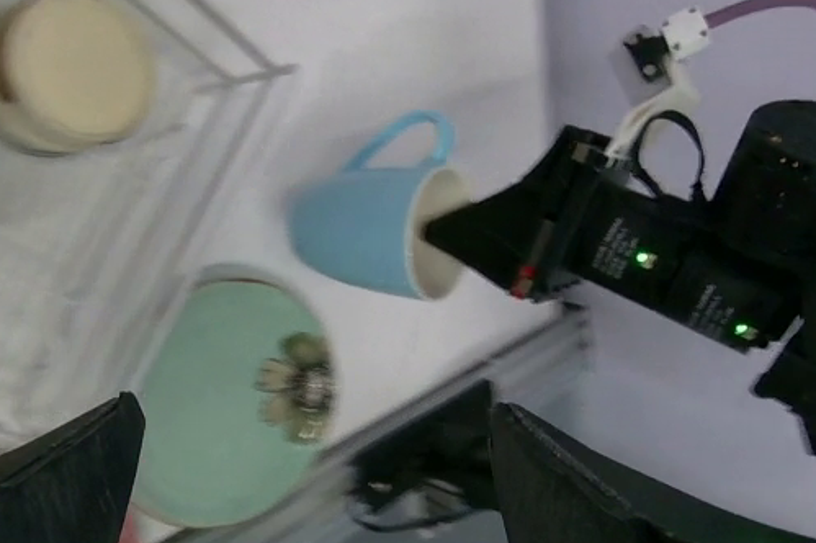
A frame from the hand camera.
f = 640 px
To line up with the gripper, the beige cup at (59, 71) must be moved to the right in this image.
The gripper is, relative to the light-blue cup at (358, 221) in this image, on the left.
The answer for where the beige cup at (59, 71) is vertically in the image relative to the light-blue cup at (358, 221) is up.
